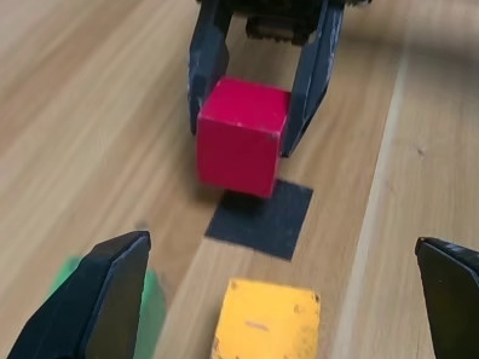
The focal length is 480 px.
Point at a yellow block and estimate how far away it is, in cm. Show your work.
Pixel: (265, 342)
Edge pixels: (214, 333), (317, 351)
Apparent size = sqrt((317 - 214)^2 + (351 - 333)^2) = 105 px
Real size ≈ 4.0 cm
Distance from the camera = focal length * real size / apparent size = 480 * 4.0 / 105 = 18.3 cm
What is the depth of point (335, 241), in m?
0.259
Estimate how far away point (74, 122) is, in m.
0.307
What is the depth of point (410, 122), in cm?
31.9
